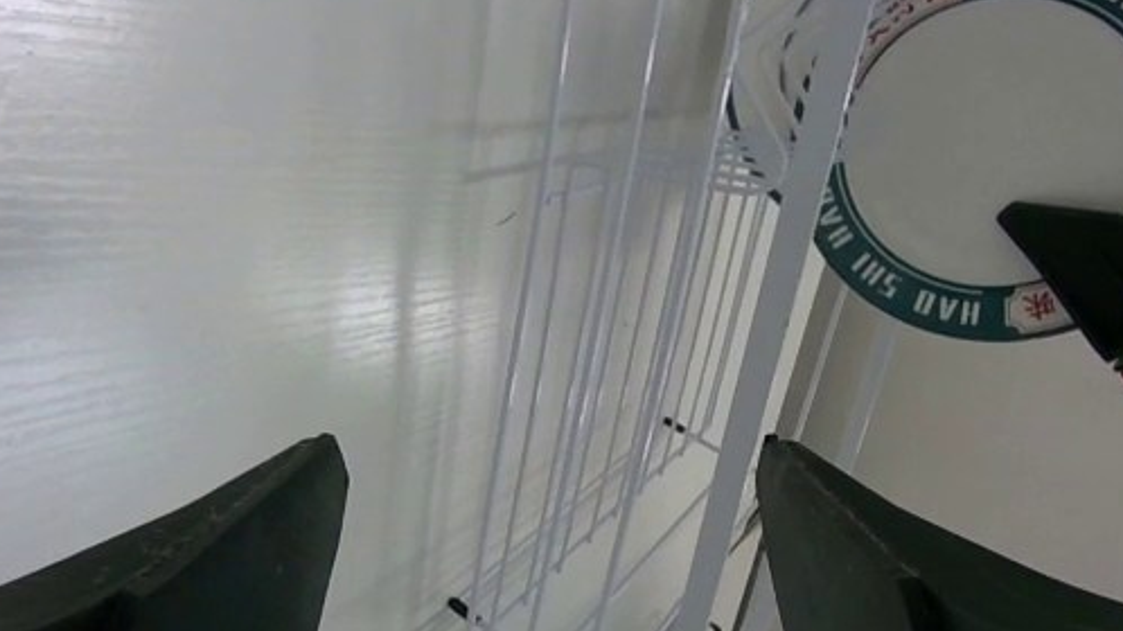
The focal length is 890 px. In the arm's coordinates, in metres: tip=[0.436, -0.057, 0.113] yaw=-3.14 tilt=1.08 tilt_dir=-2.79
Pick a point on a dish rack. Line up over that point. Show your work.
Dish rack: pixel (619, 413)
Spot straight below the gripper: (145, 308)
Offset right in the picture ≈ 0.252 m
Offset up in the picture ≈ -0.195 m
Picture right, in the arm's axes = (cos(yaw), sin(yaw)) = (cos(-3.14), sin(-3.14)) = (-1.000, -0.002)
Picture up, in the arm's axes = (-sin(yaw), cos(yaw)) = (0.002, -1.000)
Move = offset right × picture right + offset up × picture up = 0.252 × (-1.000, -0.002) + (-0.195) × (0.002, -1.000) = (-0.252, 0.194) m
New position = tip + move = (0.436, -0.057) + (-0.252, 0.194) = (0.184, 0.137) m
Length of the move = √((-0.252)² + 0.194²) = 0.318 m
Already lined up (within 0.02 m)? 0.318 ≥ 0.02, so no
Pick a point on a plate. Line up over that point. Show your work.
Plate: pixel (1040, 68)
Spot straight below the gripper: (145, 308)
Offset right in the picture ≈ 0.347 m
Offset up in the picture ≈ -0.010 m (measured parallel to the ground, though from here the point appears above the landing spot)
Picture right, in the arm's axes = (cos(yaw), sin(yaw)) = (cos(-3.14), sin(-3.14)) = (-1.000, -0.002)
Picture up, in the arm's axes = (-sin(yaw), cos(yaw)) = (0.002, -1.000)
Move = offset right × picture right + offset up × picture up = 0.347 × (-1.000, -0.002) + (-0.010) × (0.002, -1.000) = (-0.347, 0.009) m
New position = tip + move = (0.436, -0.057) + (-0.347, 0.009) = (0.089, -0.048) m
Length of the move = √((-0.347)² + 0.009²) = 0.347 m
Already lined up (within 0.02 m)? 0.347 ≥ 0.02, so no
